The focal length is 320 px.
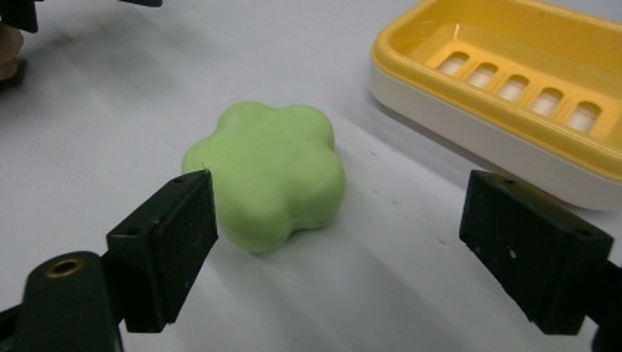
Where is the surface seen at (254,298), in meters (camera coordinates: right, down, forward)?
(-0.022, 0.047, 0.123)

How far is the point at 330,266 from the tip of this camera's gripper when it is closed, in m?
0.034

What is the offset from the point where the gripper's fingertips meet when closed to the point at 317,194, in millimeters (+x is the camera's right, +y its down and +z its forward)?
(-6, 0, 1)

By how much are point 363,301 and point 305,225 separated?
0.036 m

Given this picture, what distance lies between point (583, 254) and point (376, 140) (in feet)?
0.363

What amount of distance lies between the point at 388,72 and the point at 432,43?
0.057 meters

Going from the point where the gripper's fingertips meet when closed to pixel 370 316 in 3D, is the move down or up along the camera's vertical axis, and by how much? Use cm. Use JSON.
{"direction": "down", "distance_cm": 4.5}

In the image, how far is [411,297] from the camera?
120 mm

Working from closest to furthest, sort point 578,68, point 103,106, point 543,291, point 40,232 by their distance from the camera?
point 543,291
point 40,232
point 578,68
point 103,106

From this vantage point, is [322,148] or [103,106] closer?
[322,148]

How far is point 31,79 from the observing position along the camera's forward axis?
8.29 inches

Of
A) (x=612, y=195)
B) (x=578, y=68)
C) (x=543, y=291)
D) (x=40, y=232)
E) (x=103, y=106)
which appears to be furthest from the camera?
(x=103, y=106)

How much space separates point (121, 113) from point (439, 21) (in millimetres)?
195

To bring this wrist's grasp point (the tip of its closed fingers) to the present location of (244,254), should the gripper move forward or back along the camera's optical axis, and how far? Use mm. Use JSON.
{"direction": "forward", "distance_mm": 21}

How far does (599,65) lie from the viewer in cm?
16.1

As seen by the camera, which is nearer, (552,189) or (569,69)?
(552,189)

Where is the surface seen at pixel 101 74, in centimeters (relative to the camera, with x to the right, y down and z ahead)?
(-13.9, -6.8, 21.1)

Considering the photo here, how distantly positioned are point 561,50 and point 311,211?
0.163 metres

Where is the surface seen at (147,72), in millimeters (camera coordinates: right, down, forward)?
(-108, -68, 209)

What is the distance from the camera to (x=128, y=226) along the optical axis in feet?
0.211

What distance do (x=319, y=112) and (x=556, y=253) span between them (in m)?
0.094

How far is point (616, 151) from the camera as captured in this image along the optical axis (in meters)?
0.110

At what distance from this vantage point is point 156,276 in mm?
64

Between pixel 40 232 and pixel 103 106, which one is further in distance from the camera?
pixel 103 106

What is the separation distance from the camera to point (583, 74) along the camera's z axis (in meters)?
0.165

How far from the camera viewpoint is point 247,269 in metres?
0.130

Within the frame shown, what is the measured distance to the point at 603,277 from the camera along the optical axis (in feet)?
0.207
